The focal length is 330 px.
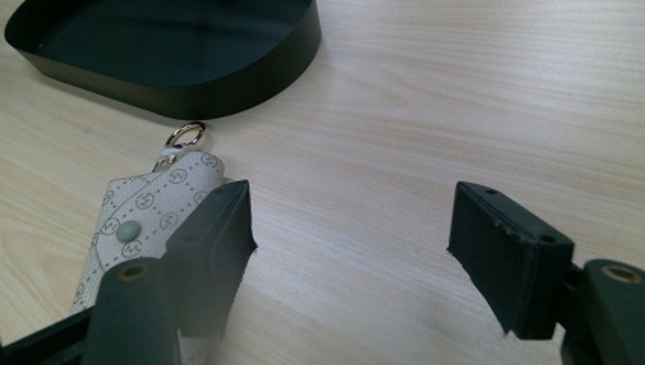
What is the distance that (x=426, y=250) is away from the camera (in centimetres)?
14.9

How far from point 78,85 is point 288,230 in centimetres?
22.9

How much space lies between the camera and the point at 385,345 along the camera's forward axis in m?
0.13

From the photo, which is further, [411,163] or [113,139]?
[113,139]

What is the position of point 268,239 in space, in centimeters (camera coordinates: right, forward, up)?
(-2.7, 16.5, -2.9)

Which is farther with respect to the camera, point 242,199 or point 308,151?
point 308,151

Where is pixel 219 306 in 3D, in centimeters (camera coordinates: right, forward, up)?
(-2.2, 7.2, -2.7)

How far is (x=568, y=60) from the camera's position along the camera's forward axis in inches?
7.66

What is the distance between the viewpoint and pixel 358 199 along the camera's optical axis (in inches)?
6.63

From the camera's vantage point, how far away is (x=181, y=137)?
21.5cm

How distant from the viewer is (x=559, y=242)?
2.55 inches

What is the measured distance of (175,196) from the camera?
0.16 m

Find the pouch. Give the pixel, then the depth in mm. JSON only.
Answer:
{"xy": [145, 221], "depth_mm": 149}

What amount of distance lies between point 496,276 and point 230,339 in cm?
11.3

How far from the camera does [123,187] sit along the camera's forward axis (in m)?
0.17

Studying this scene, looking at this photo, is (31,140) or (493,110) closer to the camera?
(493,110)

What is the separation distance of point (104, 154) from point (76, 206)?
0.129 feet

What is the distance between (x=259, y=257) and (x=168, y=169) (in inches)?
2.52
